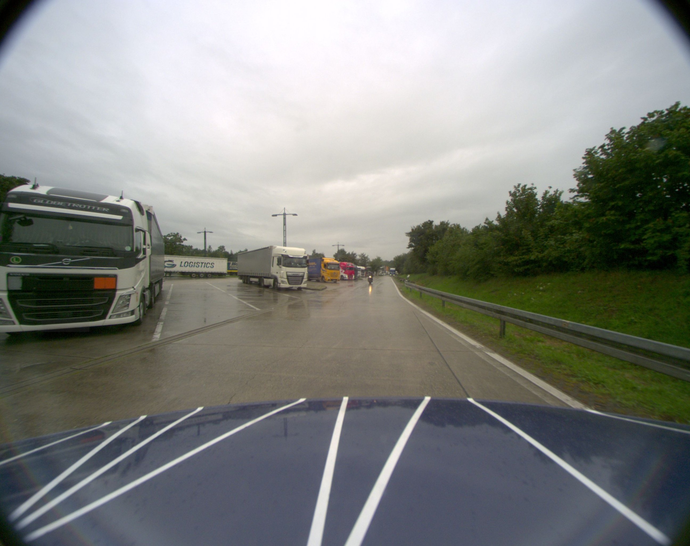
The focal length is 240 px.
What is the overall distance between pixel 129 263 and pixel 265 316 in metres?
4.61

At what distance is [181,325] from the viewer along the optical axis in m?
8.08

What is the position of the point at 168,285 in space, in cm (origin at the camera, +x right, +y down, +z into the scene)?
(-1867, 99, 2549)

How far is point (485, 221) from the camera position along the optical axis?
12.5 meters

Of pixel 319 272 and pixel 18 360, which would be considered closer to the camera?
pixel 18 360

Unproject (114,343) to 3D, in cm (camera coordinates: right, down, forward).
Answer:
(-574, 168, 599)

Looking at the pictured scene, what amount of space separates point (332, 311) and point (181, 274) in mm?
44954

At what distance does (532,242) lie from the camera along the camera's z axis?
10797 millimetres

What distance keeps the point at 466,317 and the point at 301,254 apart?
15622 mm

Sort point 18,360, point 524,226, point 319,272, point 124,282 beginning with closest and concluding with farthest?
point 18,360 < point 124,282 < point 524,226 < point 319,272

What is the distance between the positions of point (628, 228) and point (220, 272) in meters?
53.4

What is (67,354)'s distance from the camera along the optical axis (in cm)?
527

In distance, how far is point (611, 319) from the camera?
19.3ft

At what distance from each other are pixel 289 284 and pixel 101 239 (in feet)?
47.9

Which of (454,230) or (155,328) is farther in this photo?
(454,230)

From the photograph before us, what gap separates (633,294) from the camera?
611cm

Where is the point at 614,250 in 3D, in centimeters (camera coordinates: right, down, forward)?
(803, -77, 726)

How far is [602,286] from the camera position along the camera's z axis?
717 centimetres

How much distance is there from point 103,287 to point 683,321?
12643 mm

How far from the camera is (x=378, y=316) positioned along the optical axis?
868 centimetres

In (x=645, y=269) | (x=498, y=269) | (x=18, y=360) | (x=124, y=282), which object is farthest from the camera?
(x=498, y=269)

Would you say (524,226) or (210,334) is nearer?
(210,334)

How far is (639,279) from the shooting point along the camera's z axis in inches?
258
